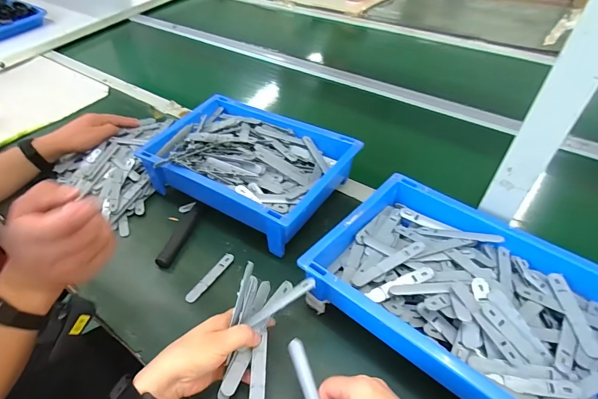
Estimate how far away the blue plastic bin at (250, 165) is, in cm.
59.8
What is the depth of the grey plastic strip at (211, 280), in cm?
50.8
